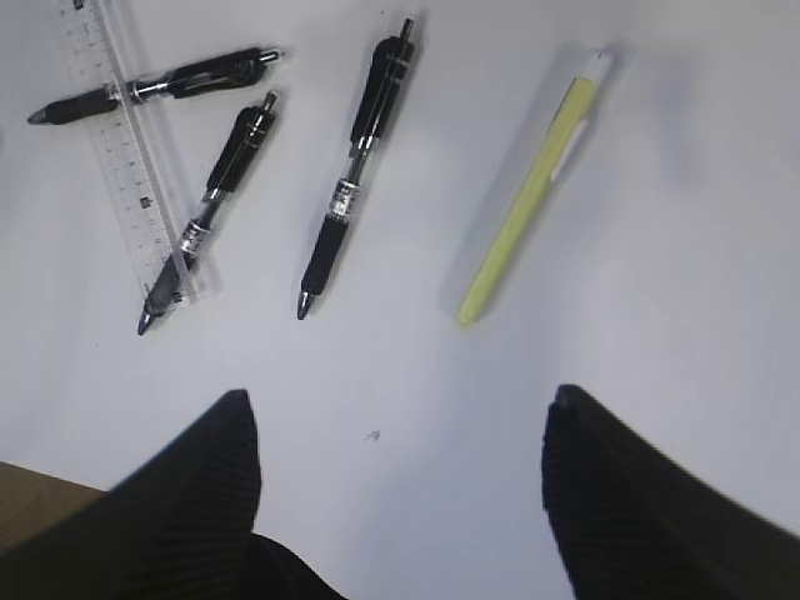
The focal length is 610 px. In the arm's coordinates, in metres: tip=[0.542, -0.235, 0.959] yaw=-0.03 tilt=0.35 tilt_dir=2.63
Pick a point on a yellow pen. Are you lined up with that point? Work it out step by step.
Yellow pen: at (568, 125)
Where the gripper would land: (500, 244)
Error right in the image ≈ 0.025 m
Error up in the image ≈ 0.050 m
Image right, in the arm's axes = (cos(yaw), sin(yaw)) = (cos(-0.03), sin(-0.03)) = (1.000, -0.030)
Image up, in the arm's axes = (-sin(yaw), cos(yaw)) = (0.030, 1.000)
Move = error right × image right + error up × image up = 0.025 × (1.000, -0.030) + 0.050 × (0.030, 1.000) = (0.027, 0.049) m
Target = tip + move = (0.542, -0.235) + (0.027, 0.049) = (0.569, -0.186) m
Distance to move = √(0.027² + 0.049²) = 0.056 m
Lined up (within 0.02 m)? 0.056 ≥ 0.02, so no
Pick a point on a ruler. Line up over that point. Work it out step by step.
Ruler: at (120, 144)
Where the gripper would land: (500, 244)
Error right in the image ≈ -0.200 m
Error up in the image ≈ 0.037 m
Image right, in the arm's axes = (cos(yaw), sin(yaw)) = (cos(-0.03), sin(-0.03)) = (1.000, -0.030)
Image up, in the arm's axes = (-sin(yaw), cos(yaw)) = (0.030, 1.000)
Move = error right × image right + error up × image up = -0.200 × (1.000, -0.030) + 0.037 × (0.030, 1.000) = (-0.199, 0.043) m
Target = tip + move = (0.542, -0.235) + (-0.199, 0.043) = (0.343, -0.192) m
Distance to move = √((-0.199)² + 0.043²) = 0.204 m
Lined up before moving (within 0.02 m)? 0.204 ≥ 0.02, so no
